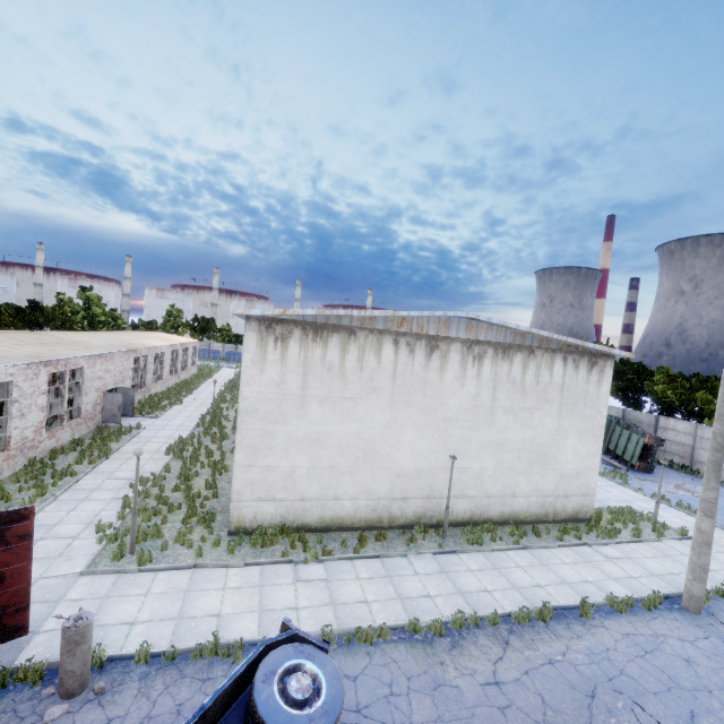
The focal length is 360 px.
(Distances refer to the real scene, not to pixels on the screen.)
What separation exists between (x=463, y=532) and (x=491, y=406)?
526 centimetres

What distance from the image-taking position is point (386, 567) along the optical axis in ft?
40.0

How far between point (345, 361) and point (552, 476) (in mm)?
11037

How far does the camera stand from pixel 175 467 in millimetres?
18766

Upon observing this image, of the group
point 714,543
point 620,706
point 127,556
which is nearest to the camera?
point 620,706

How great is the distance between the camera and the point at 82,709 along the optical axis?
6.87 m

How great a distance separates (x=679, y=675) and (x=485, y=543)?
6152 millimetres

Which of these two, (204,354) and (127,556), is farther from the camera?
(204,354)

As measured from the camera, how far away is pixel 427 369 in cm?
1450

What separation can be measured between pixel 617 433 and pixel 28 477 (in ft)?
125

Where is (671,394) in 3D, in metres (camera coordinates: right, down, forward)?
(26.09, 2.72, 30.53)

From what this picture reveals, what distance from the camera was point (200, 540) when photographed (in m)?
12.6

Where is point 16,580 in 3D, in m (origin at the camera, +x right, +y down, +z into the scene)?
(-7.62, 4.83, 7.98)

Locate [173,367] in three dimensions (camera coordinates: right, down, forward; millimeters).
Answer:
(-22487, 608, 43219)

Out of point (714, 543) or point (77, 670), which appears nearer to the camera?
point (77, 670)

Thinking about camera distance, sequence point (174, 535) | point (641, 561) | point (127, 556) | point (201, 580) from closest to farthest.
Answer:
point (201, 580), point (127, 556), point (174, 535), point (641, 561)

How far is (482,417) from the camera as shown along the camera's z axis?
1531 centimetres

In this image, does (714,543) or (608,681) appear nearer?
(608,681)

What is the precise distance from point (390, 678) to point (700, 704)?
7137 mm

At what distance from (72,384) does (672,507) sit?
40.5 metres

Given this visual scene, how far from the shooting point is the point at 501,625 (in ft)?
33.1

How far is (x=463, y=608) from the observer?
9.84 meters

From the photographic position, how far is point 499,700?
788 centimetres
